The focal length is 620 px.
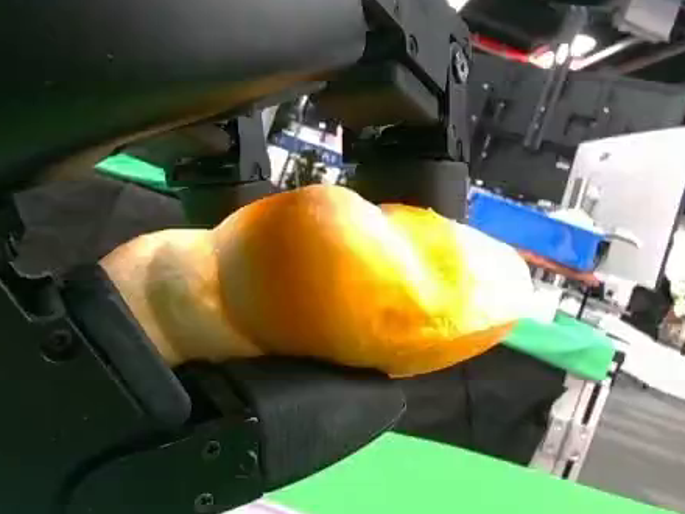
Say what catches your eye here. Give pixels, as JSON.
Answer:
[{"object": "roll", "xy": [340, 279]}]

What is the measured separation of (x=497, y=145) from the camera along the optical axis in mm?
2443

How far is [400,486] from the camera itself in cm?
41.3

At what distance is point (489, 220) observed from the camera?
1.078m

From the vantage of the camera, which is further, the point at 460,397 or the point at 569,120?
the point at 569,120

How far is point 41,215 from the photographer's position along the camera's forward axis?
2.861ft

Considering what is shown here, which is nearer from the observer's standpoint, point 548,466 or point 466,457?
point 466,457

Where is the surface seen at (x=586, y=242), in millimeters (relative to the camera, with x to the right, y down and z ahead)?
(419, -25, 1035)

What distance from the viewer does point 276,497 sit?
35.1 cm

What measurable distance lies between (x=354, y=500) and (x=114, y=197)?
2.110 feet

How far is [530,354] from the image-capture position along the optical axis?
950mm

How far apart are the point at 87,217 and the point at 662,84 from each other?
1.940 meters

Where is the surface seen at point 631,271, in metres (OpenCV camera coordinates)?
(0.604, 0.032, 1.251)

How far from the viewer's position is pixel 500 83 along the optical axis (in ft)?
7.970

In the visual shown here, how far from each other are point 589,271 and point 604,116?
1.313m

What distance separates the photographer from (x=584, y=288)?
3.605 ft

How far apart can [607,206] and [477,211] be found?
1.717 feet

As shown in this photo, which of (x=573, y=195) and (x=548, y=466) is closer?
(x=548, y=466)
